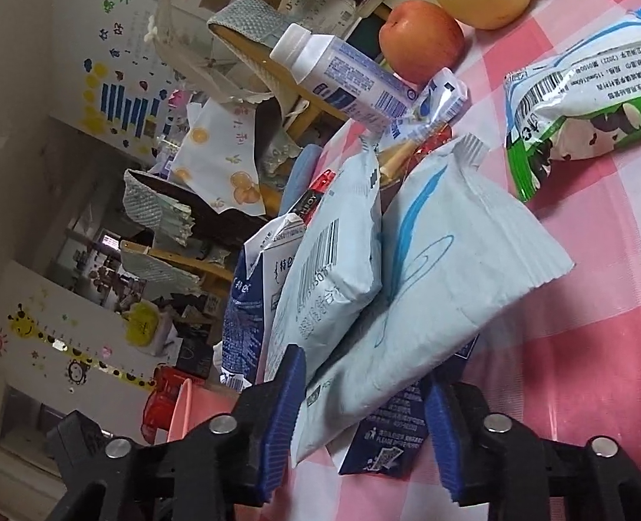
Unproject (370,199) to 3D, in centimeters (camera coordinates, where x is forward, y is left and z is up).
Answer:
(12.9, -1.8, 2.2)

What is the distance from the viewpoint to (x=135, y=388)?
290.7cm

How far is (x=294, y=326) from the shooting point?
5.47 inches

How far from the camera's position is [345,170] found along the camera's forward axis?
161mm

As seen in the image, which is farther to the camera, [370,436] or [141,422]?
[141,422]

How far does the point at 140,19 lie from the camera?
5.069 ft

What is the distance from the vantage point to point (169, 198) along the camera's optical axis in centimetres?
132.7

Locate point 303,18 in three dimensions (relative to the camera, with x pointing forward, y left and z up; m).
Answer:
(1.323, 0.108, 1.044)

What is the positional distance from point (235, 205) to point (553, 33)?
4.347 feet

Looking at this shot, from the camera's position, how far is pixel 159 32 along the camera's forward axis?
3.166ft

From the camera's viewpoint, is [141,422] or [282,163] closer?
[282,163]

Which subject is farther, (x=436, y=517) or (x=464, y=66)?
(x=464, y=66)

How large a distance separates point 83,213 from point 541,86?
511.4 centimetres

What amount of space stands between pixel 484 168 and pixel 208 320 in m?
3.659

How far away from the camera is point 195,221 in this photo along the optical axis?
150.6cm

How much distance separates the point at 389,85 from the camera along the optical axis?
29.3 cm

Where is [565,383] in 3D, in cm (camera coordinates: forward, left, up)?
(9.6, -8.0, -4.1)

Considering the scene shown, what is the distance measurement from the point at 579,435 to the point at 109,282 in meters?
4.614

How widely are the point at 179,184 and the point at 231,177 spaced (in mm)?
218

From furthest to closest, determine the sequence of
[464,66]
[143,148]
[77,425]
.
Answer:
[143,148], [464,66], [77,425]

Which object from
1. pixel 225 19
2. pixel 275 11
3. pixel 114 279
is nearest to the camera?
pixel 225 19

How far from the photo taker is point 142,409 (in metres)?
2.852

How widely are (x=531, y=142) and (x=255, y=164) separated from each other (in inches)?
57.56
